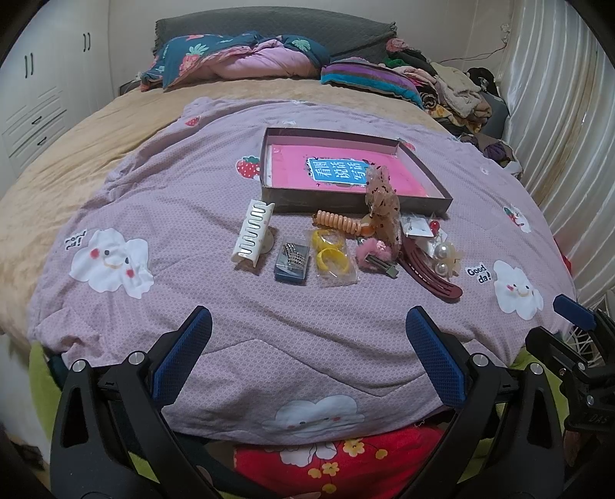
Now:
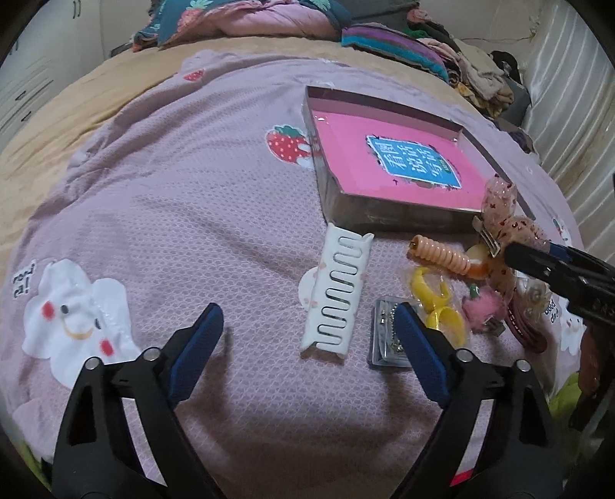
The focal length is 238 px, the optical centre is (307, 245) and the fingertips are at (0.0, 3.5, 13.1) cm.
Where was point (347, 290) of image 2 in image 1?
[256, 228]
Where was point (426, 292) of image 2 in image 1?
[319, 241]
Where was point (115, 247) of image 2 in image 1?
[143, 222]
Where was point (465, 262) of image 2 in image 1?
[356, 225]
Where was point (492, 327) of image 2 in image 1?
[381, 268]
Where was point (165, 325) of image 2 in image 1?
[167, 254]
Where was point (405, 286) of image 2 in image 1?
[308, 239]
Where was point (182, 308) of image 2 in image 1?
[177, 246]
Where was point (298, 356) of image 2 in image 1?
[233, 268]
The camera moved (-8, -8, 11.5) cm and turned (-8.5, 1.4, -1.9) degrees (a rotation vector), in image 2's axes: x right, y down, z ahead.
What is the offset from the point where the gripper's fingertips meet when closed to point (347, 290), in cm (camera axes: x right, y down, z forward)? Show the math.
Match in image 1: (256, 228)
Lens distortion: small
Without the rotation = (256, 228) rotated by (8.5, -1.4, 1.9) degrees = (250, 190)
Disparity in y = 190 − 290 = -100 px
Pixels from centre = 190 − 245 = -55 px
Depth = (focal length × move down − pixels from centre × move ahead) ÷ disparity = (238 × (-8) − (-55) × 11.5) ÷ (-100) = (-1904 − (-632.5)) ÷ (-100) = -1271.5 ÷ (-100) = 12.7 cm
Right of the camera = (x − centre x) × depth ÷ focal length = (347 − 307) × 12.7 ÷ 238 = 2.1 cm
Down from the camera = (y − centre y) × depth ÷ focal length = (290 − 245) × 12.7 ÷ 238 = 2.4 cm
Offset = (right, down, depth) − fingertips = (2.1, 2.4, 12.7) − (0.0, 3.5, 13.1) = (2.1, -1.1, -0.4) cm
Would closing now pinch that exact spot? maybe
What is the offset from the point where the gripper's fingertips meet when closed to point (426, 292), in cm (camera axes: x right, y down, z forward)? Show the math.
Match in image 1: (319, 241)
Lens distortion: too large to triangulate
Depth ≈ 15.6 cm
Right of the camera ≈ 8.8 cm
Down from the camera ≈ 3.5 cm
Offset = (right, down, depth) − fingertips = (8.8, 3.5, 15.6) − (0.0, 3.5, 13.1) = (8.8, 0.0, 2.5) cm
Would closing now pinch that exact spot? no
